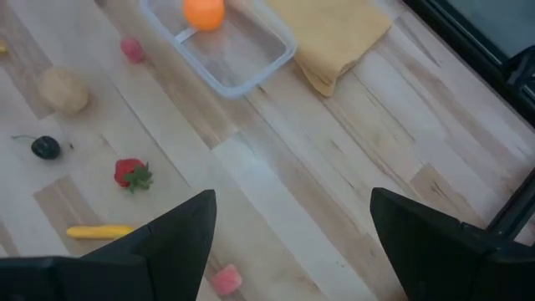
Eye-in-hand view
Which object is closer to the gripper's fingertips, the leafy red strawberry near [132, 176] or the orange toy fruit near [205, 22]?

The leafy red strawberry.

In the image, does the gripper appear to the left of the pink fruit near [130, 46]? (Y/N)

N.

Would the fingertips undershoot the pink fruit near [130, 46] if the gripper advanced 40 cm? (Y/N)

N.

For the pink fruit near [130, 46] to reach the leafy red strawberry near [132, 176], which vertical direction in the image does it need to move?

Down.

